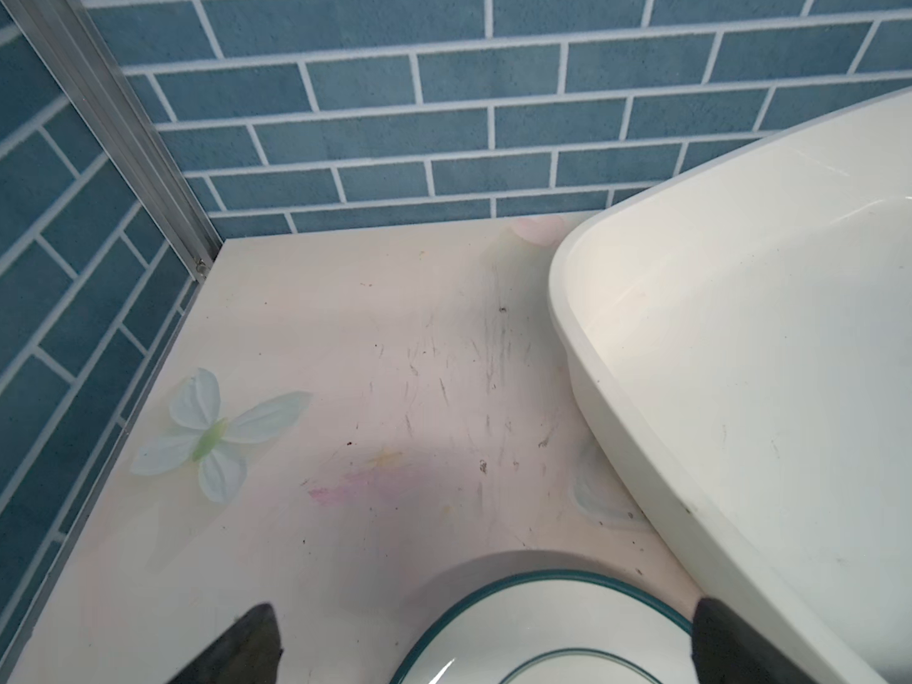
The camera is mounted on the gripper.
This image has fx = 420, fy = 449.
Estimate how far the bin at (810, 355) sits to the left or right of the gripper tips. (Unit: centimeters) Round it. 23 to the right
How much more must the gripper move forward for its fingers to be level with the bin at (810, 355)? (Unit: centimeters) Round it. Leave out the unit. 20
